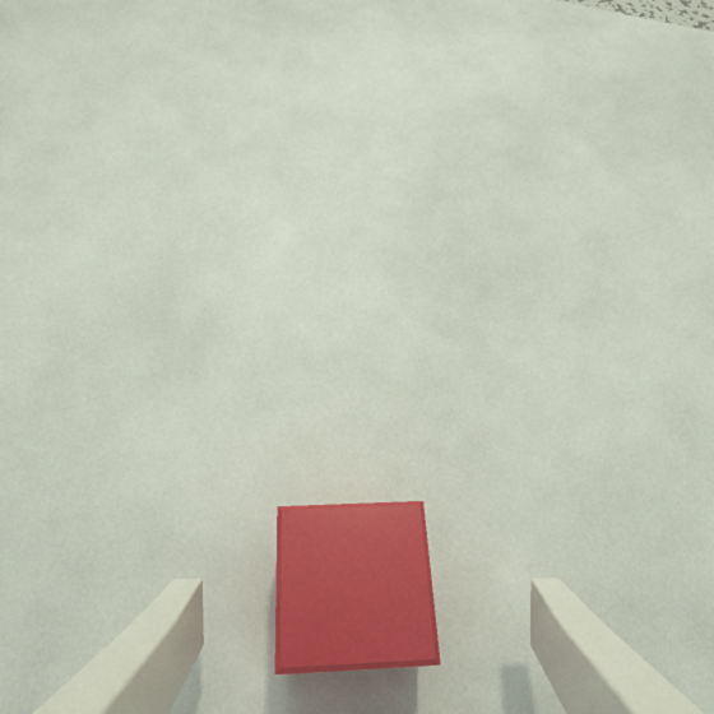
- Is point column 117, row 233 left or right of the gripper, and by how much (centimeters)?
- left by 8.4 cm
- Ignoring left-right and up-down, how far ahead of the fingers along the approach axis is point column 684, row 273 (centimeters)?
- approx. 8.4 cm
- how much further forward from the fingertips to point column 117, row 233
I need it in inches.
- approx. 3.1 in
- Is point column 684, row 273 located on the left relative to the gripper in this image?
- no
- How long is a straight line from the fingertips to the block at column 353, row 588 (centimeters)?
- approx. 1.0 cm
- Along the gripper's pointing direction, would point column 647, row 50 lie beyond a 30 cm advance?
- no
